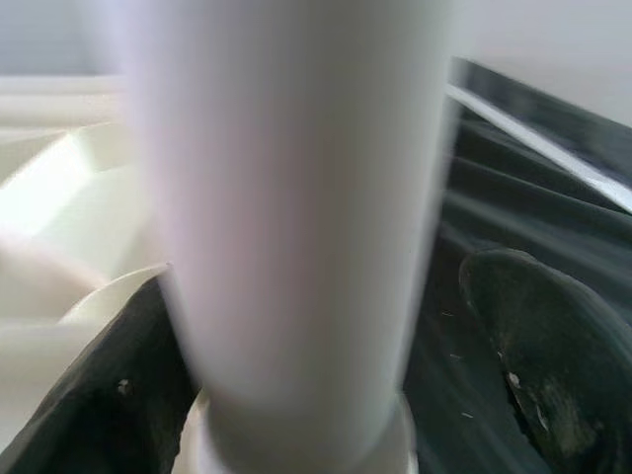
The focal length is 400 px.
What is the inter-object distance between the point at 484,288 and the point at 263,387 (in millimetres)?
51

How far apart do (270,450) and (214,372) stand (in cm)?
1.6

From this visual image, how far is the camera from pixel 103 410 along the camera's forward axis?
57 mm

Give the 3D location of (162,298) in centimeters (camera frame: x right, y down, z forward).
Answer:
(-2.7, 1.2, 7.0)

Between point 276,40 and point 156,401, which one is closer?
point 276,40

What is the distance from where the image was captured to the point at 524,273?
0.244 ft

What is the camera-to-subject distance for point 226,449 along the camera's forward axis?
0.236 ft

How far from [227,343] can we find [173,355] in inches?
0.48

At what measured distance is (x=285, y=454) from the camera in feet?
0.216

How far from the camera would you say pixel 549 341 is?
6.8 cm

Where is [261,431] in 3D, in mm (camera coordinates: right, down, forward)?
(-9, 33, 66)

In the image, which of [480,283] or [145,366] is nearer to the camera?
[145,366]

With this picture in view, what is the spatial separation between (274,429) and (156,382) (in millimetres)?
20

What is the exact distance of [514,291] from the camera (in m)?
0.076

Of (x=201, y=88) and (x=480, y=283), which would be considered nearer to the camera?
(x=201, y=88)

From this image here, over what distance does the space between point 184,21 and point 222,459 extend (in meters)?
0.072

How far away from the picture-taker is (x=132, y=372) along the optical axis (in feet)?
0.198

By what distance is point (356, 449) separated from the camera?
68mm

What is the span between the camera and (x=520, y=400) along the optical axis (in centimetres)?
7.2

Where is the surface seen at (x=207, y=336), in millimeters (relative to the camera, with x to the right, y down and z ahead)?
(-17, 17, 63)

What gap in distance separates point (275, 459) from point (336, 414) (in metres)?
0.015
